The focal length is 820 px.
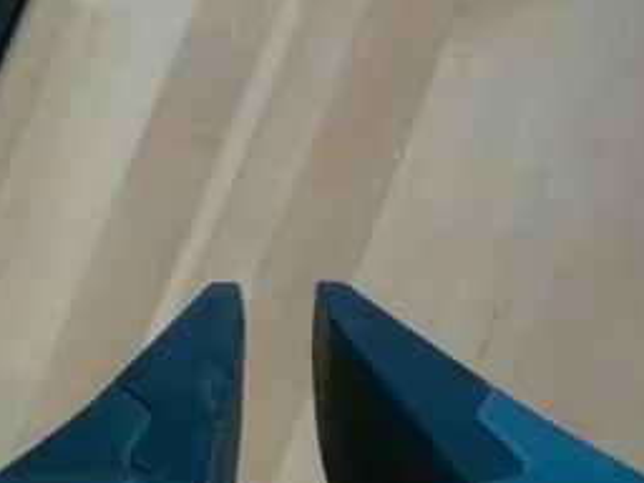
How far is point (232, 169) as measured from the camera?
1.491 feet

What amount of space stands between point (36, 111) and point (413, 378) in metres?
0.428

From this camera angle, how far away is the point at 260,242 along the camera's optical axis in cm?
45.1

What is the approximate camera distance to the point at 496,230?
1.471ft

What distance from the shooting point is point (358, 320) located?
94mm

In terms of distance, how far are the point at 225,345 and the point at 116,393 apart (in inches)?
0.63

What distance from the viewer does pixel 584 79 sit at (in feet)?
1.484

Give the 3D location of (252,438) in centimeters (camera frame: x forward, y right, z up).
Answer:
(44.5, -3.9, -10.5)

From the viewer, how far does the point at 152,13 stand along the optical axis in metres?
0.461

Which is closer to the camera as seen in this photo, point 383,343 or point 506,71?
point 383,343

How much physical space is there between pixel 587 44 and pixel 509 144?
0.068m

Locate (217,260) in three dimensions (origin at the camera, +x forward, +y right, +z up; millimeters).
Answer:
(452, -59, -10)

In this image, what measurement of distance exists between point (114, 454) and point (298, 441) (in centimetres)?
39.3

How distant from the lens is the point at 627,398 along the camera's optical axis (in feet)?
1.448

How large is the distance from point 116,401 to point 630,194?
0.418 metres

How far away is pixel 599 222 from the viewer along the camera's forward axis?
44.7 cm

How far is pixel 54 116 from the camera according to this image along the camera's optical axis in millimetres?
459

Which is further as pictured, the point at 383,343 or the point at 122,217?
the point at 122,217

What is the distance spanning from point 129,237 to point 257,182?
7.9cm

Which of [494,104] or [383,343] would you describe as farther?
[494,104]

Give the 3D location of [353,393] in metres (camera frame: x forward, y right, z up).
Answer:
(0.088, 0.003, -0.016)
